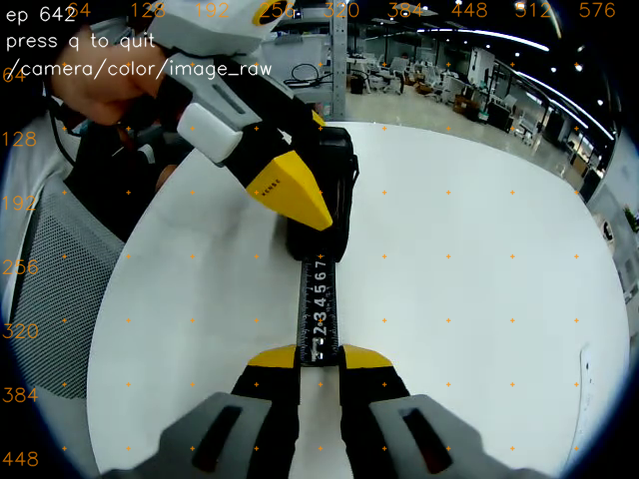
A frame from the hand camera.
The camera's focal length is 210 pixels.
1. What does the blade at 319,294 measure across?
0.023 metres.
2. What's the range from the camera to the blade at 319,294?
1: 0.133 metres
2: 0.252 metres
1
